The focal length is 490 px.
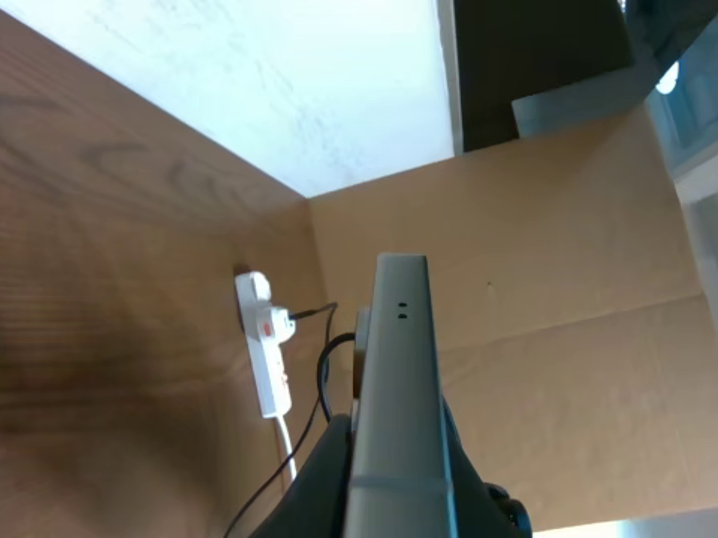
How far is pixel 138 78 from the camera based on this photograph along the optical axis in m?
0.56

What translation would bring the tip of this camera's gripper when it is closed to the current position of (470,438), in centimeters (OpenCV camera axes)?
(22.9, 32.2, 90.7)

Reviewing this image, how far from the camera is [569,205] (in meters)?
0.98

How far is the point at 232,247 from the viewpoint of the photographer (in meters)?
0.73

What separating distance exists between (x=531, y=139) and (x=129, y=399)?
35.51 inches

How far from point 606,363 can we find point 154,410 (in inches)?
32.90

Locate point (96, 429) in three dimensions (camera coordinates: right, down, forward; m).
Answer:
(-0.213, 0.131, 0.408)

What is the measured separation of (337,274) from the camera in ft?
3.68

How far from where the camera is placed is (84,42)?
48.3 centimetres

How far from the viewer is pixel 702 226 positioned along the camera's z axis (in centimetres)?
295.8

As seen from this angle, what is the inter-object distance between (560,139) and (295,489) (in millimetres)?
1076

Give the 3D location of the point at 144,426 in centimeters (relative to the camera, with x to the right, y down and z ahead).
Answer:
(-19.8, 14.6, 46.2)

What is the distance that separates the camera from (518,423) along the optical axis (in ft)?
3.21

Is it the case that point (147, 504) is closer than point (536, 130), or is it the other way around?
point (147, 504)

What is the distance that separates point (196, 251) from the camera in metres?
0.63

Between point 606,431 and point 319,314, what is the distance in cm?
62.6

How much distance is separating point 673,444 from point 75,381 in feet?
3.29

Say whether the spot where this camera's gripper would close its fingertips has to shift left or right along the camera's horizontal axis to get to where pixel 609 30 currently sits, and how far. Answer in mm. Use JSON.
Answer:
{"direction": "right", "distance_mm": 416}

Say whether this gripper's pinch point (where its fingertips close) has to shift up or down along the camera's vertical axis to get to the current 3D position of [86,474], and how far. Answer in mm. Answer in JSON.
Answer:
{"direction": "down", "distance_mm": 125}

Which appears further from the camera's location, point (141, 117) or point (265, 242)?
point (265, 242)

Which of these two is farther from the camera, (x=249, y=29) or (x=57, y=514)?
(x=249, y=29)

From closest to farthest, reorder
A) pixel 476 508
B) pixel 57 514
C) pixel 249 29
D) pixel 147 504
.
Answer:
1. pixel 476 508
2. pixel 57 514
3. pixel 147 504
4. pixel 249 29

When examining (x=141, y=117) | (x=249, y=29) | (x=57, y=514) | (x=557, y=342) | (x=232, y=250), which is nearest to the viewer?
(x=57, y=514)

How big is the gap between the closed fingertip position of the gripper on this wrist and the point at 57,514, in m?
0.37

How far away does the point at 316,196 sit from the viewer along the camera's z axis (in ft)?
3.79

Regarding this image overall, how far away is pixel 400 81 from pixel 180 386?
0.49 meters

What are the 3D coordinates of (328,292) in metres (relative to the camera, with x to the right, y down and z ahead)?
(-0.068, 0.053, 1.125)
